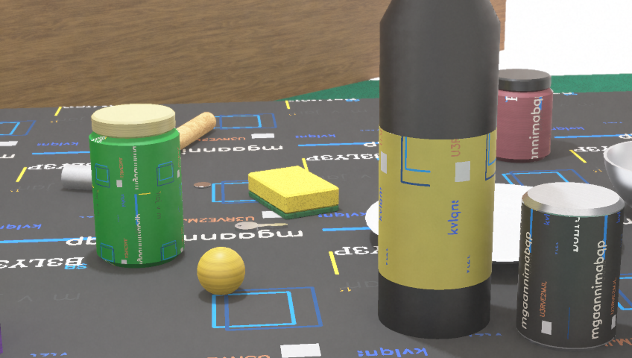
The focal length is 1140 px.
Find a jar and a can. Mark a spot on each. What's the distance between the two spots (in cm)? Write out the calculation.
Jar: pixel (524, 115), depth ≈ 130.4 cm
Can: pixel (569, 265), depth ≈ 81.1 cm
Gap across the image ≈ 14.7 cm
Depth gap = 130.4 − 81.1 = 49.3 cm
Straight-line distance = √(gap across the image² + depth gap²) = √(14.7² + 49.3²) = 51.4 cm
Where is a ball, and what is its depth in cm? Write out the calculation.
Pixel: (220, 271)
Opposite edges: (204, 254), (237, 287)
Size in the image = √((237 − 204)² + (287 − 254)²) = 47 px
Real size ≈ 3.8 cm
Distance from the camera = focal length × real size / size in the image = 1140 × 3.8 / 47 = 92.2 cm
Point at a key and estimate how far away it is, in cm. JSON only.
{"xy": [256, 227], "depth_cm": 110.1}
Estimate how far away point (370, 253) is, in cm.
103.8
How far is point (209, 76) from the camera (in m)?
4.87
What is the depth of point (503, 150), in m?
1.32
